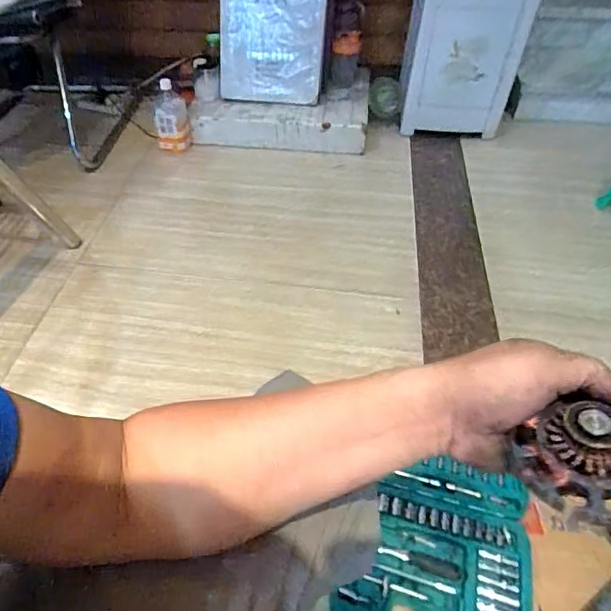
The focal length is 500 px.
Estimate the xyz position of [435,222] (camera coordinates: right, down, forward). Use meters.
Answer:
(0.324, -0.218, 1.318)

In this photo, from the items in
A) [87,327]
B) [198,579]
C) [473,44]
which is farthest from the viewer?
[473,44]

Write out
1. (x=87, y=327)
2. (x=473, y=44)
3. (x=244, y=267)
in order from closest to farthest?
(x=87, y=327) < (x=244, y=267) < (x=473, y=44)

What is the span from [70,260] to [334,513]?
99.6 cm

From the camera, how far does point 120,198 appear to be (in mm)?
1346

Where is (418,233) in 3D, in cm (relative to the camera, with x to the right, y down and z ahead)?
(28.2, -19.2, 131.9)

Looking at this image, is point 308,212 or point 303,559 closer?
point 303,559

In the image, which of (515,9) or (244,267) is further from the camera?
(515,9)

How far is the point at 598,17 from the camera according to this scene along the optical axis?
185.8 cm

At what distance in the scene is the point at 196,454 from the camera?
326 millimetres

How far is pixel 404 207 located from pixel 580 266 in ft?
1.39

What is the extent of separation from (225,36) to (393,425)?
150.4 cm

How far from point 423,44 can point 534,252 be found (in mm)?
777

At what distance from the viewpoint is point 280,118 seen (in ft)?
4.87

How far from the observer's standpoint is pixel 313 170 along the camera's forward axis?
57.36 inches

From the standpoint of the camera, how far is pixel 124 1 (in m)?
1.61

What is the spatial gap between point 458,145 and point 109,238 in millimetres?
1088

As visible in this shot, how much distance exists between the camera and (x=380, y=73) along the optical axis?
1778mm

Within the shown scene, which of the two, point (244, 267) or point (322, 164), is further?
point (322, 164)

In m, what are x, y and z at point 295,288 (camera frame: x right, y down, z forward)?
(-0.030, -0.042, 1.124)

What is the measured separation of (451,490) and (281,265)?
1.988 feet

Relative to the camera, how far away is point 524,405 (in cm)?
29.9

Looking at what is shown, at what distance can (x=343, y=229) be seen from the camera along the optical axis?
1294 millimetres
